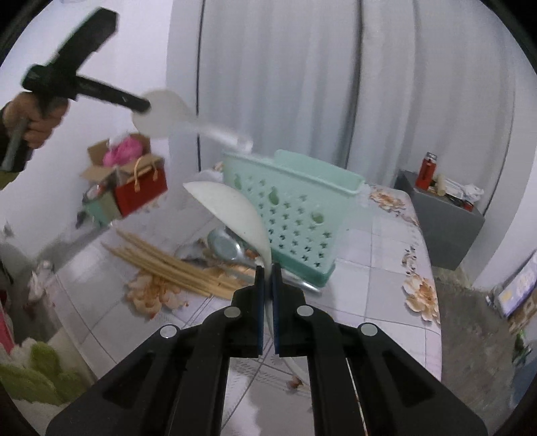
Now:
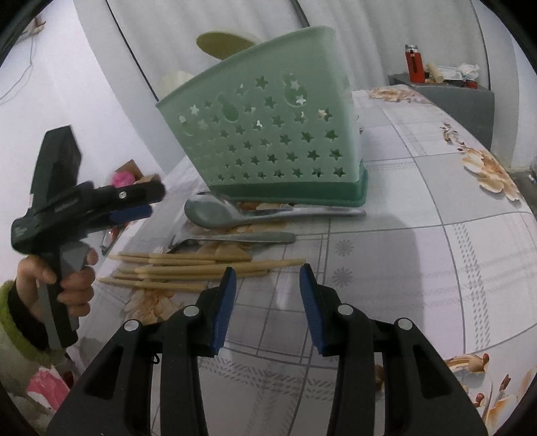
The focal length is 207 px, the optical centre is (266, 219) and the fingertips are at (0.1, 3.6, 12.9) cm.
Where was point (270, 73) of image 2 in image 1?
[311, 197]
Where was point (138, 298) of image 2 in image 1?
[145, 282]
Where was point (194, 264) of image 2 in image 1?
[202, 278]
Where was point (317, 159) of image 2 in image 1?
[309, 252]
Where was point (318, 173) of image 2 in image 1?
[305, 259]
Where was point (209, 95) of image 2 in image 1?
[266, 179]
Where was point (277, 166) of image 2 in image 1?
[282, 242]
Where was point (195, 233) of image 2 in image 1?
[205, 255]
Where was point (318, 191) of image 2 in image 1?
[299, 267]
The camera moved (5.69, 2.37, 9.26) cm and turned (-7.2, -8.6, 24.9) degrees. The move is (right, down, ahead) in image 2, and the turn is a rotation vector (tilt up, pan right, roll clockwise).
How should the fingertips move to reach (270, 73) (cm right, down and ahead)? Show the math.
Same point in image 1: (311, 197)
Lens distortion: too large to triangulate
Estimated depth ≈ 11.4 cm
Right of the camera ≈ 0.3 cm
Down from the camera ≈ -9.9 cm
Offset = (right, down, depth) − fingertips = (0.3, -9.9, 11.4) − (0.1, 3.6, 12.9) = (0.2, -13.5, -1.5) cm
Between the fingers? no
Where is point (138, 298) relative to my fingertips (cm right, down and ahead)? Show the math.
Same point in image 1: (145, 282)
Lens distortion: too large to triangulate
Estimated depth ≈ 18.9 cm
Right of the camera ≈ -14.5 cm
Down from the camera ≈ 9.0 cm
Offset = (right, down, depth) − fingertips = (-14.5, 9.0, 18.9) − (0.1, 3.6, 12.9) = (-14.6, 5.4, 6.0) cm
Between the fingers? no
